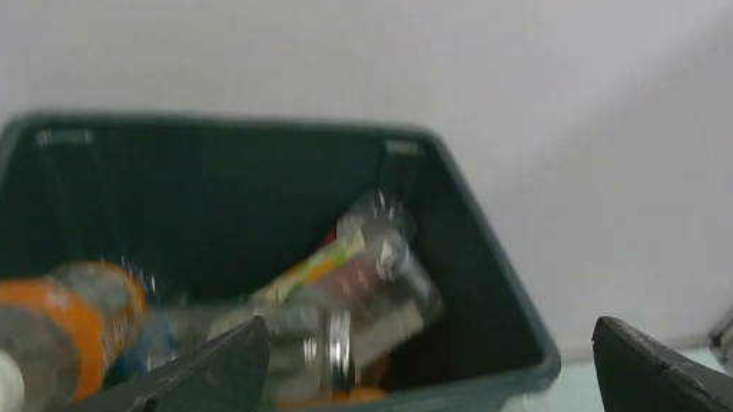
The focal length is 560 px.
Q1. Looking at the gripper, is the orange bottle located at (x=50, y=334) off to its left or its right?
A1. left

Q2. For the next grasp on the bin located at (x=212, y=203), shift left or shift right?
A2. left

Q3. how far in front of the tool tip is the orange bottle located at (x=50, y=334), along the approach
(Unit: millimeters) Roughly is fine.
A3. 38

Q4. From where this photo was taken, how far away is the bin located at (x=212, y=203) (millimeters)? Roughly is fine.
A4. 466

